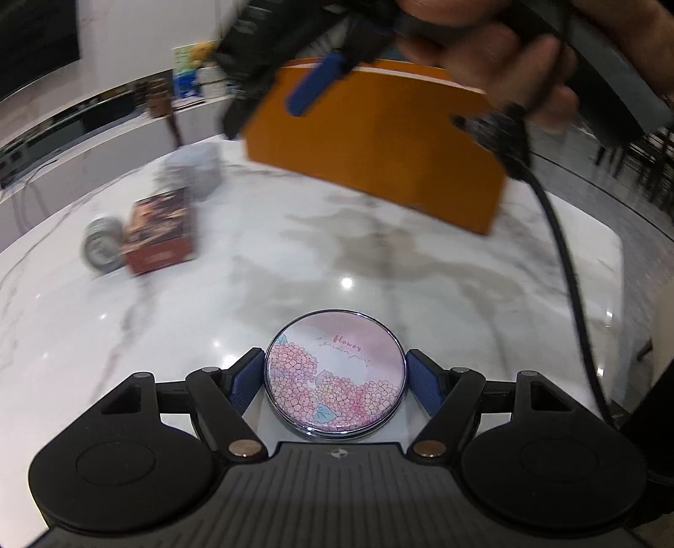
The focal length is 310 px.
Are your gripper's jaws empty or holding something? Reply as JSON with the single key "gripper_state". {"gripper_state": "holding something"}
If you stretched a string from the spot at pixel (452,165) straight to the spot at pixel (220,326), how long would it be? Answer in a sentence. The straight-line distance between the spot at pixel (452,165) and the spot at pixel (220,326) is 205 mm.
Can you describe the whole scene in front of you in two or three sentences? My black gripper is holding a round, shiny-rimmed item with a pink flower design over a white marble-patterned table. A small dark reddish box, a short cylindrical item and a clear item sit towards the back left, and a large orange box-like object stands behind. At the top right, a person's hand holds a dark device with a blue part and a cable.
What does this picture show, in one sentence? It shows a robot-style gripper grasping a round pink floral item above a white marble-patterned table, with a hand holding another dark device nearby.
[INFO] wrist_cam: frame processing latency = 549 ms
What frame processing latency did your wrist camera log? The logged frame processing latency was 549 ms.
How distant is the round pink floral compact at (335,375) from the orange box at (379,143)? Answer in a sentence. The Euclidean distance from the orange box at (379,143) to the round pink floral compact at (335,375) measures 202 mm.
